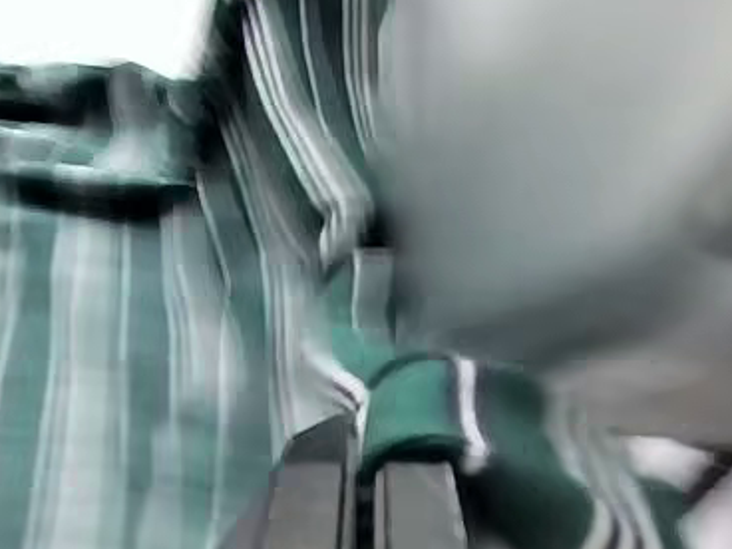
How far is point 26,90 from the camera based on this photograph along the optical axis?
28.8 centimetres

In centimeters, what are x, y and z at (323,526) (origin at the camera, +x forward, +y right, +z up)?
(6.4, -0.5, -2.8)

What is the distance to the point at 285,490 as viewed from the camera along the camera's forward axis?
0.223 ft

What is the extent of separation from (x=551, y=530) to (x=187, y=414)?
143 mm

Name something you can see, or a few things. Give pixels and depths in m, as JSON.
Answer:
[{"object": "fabric", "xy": [434, 420], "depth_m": 0.075}]

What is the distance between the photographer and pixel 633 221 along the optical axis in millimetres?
124

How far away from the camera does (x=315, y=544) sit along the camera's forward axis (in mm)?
62

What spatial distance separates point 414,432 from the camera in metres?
0.074

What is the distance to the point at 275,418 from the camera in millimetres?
181

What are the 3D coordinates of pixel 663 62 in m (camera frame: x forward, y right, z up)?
(0.123, 0.056, 0.039)

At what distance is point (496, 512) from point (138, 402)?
153 millimetres

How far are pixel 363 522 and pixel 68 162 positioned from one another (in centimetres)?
24.8

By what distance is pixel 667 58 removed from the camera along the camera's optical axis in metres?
0.123

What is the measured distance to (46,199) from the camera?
25.2 cm
